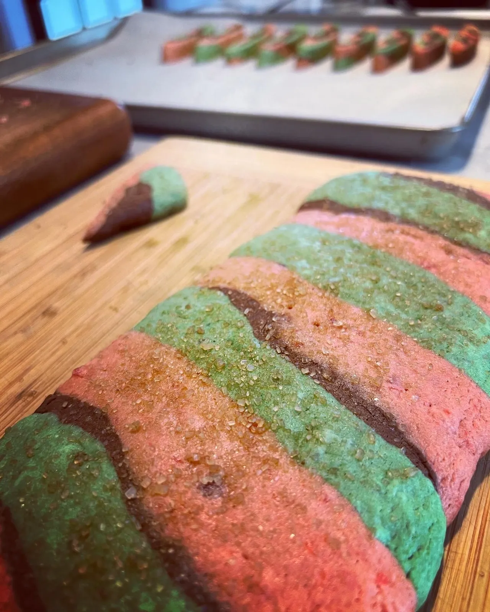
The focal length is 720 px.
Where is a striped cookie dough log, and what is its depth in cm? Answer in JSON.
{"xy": [308, 427], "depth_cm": 13.5}
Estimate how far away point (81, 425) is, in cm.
13.9
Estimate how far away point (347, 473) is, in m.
0.13
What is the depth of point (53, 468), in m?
0.13
